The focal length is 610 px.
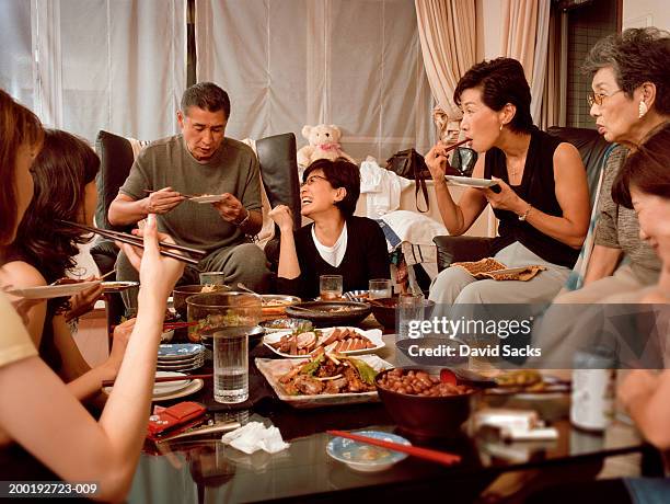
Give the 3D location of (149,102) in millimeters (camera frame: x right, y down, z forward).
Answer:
(-1042, -839, 3451)

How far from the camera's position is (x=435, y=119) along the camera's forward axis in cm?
385

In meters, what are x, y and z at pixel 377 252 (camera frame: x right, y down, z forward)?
(0.13, 0.00, 1.88)

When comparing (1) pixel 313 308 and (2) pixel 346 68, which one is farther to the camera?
(2) pixel 346 68

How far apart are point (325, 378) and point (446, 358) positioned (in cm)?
22

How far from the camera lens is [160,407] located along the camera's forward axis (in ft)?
2.61

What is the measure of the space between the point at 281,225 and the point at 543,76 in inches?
97.9

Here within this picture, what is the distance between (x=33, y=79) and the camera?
10.7 feet

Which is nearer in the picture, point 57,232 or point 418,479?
point 418,479

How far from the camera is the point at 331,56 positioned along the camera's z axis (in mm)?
3744

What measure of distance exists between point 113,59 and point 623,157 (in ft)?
10.5

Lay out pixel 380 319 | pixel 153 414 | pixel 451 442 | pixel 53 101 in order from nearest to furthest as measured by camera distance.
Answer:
pixel 451 442
pixel 153 414
pixel 380 319
pixel 53 101

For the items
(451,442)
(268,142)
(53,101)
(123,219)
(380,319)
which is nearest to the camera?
(451,442)

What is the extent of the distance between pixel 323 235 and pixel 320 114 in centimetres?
204

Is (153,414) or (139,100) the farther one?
(139,100)

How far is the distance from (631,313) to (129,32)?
3.41 m

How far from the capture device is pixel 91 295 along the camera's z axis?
90 cm

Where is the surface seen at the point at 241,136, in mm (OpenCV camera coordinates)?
(-550, -679, 3615)

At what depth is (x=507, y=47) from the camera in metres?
3.60

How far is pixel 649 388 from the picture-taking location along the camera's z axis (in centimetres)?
50

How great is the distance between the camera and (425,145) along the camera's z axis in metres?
3.96

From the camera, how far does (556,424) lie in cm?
48

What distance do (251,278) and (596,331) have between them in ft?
5.30
